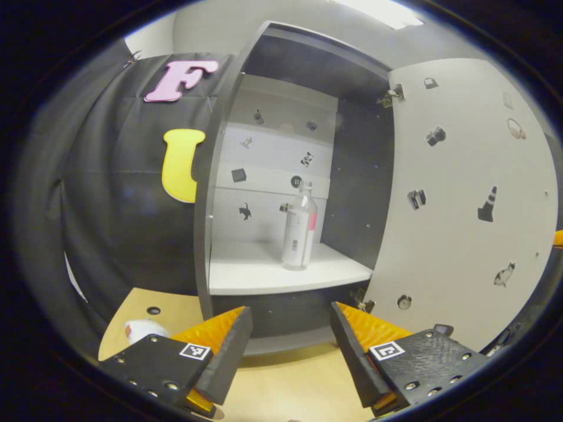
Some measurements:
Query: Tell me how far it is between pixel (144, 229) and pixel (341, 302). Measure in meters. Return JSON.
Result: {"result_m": 0.738}
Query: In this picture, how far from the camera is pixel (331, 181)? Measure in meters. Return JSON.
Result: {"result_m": 0.616}
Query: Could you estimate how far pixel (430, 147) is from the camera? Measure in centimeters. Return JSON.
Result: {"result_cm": 25.6}
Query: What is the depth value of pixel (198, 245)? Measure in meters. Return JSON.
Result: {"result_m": 0.231}
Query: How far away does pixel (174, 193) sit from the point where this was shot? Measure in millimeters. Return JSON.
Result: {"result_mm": 609}
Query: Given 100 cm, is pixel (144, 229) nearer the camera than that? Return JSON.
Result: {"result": true}
